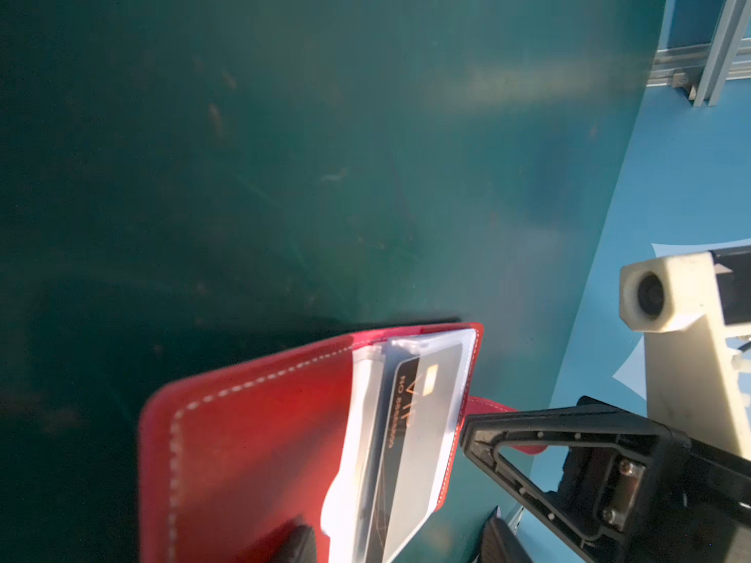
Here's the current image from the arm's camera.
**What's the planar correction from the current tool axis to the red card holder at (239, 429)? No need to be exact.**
Go 0.03m left and 0.04m up.

